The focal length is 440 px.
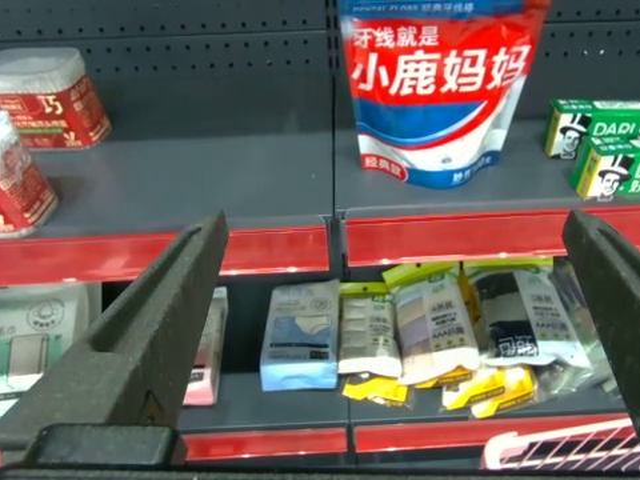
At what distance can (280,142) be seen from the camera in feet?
1.523

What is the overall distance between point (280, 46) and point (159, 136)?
199 millimetres

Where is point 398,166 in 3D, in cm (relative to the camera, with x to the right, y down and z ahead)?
(6.9, -6.4, 37.9)

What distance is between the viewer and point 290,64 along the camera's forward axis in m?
0.580

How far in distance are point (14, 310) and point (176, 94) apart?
46.0cm

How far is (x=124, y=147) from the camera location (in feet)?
1.557

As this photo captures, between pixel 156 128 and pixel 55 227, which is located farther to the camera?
pixel 156 128

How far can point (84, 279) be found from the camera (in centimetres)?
38.9

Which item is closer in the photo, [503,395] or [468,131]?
[468,131]

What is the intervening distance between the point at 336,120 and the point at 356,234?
7.39 inches

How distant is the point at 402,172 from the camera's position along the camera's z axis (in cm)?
38.3

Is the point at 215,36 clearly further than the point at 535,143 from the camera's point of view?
Yes

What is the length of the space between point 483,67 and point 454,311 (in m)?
0.464

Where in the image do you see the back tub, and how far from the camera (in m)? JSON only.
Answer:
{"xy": [42, 96], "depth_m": 0.435}

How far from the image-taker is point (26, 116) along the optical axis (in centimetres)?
45.1

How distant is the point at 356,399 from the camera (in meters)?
0.691

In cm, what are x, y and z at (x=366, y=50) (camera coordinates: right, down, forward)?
(3.4, -13.8, 31.6)

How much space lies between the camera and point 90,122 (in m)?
0.469
